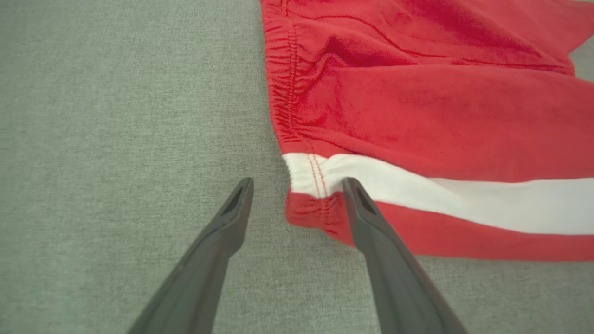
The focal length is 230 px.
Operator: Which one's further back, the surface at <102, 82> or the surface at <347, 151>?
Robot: surface at <102, 82>
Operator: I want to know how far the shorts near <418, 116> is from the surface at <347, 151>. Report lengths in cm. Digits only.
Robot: 4.7
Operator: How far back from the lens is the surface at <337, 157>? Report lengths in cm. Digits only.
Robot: 11.5
